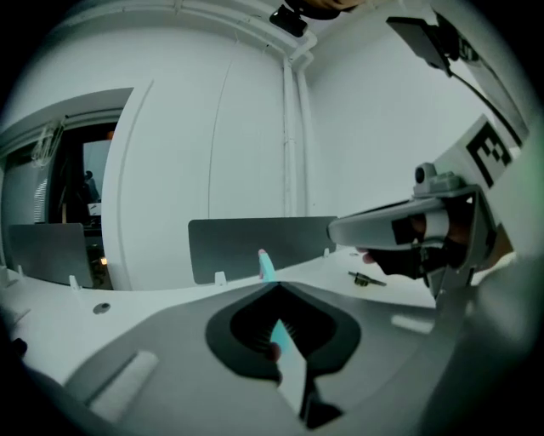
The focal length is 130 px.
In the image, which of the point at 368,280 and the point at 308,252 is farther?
the point at 308,252

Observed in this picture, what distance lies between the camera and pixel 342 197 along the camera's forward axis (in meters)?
0.850

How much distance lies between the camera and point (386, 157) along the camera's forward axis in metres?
0.599

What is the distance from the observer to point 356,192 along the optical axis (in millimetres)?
769

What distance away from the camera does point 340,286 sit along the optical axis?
403mm

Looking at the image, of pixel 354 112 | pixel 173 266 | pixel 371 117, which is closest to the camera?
pixel 173 266

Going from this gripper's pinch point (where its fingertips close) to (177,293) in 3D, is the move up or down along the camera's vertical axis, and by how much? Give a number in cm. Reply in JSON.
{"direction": "down", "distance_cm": 20.8}

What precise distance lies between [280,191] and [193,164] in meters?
0.568

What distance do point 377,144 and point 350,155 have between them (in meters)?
0.203

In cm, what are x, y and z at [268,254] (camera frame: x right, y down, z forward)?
(-2.5, 15.6, 52.3)

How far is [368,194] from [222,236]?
2.812 ft

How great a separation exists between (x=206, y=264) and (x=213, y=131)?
0.701 m

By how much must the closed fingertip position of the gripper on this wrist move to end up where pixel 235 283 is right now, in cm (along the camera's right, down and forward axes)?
(-15.4, 19.9, 33.7)

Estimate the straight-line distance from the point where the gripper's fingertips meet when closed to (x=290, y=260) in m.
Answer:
0.502

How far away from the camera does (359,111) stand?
0.682 metres

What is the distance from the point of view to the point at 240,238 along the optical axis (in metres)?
0.461

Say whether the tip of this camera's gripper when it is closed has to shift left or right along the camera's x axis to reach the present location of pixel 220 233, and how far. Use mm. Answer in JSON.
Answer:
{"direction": "left", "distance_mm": 194}

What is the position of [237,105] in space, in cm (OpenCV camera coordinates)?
(-24.6, -75.2, 68.3)

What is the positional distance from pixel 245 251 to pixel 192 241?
192mm

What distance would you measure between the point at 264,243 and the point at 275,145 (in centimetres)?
71.9

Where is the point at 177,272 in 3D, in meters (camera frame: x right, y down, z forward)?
(-0.493, 0.281, 0.531)

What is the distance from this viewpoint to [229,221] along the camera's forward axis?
0.441 m

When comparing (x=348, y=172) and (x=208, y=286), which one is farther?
(x=348, y=172)

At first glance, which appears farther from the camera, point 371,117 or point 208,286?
point 371,117

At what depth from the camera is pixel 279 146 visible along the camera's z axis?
34.54 inches

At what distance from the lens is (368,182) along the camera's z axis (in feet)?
2.303

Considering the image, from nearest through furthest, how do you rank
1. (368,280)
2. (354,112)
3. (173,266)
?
(368,280), (173,266), (354,112)
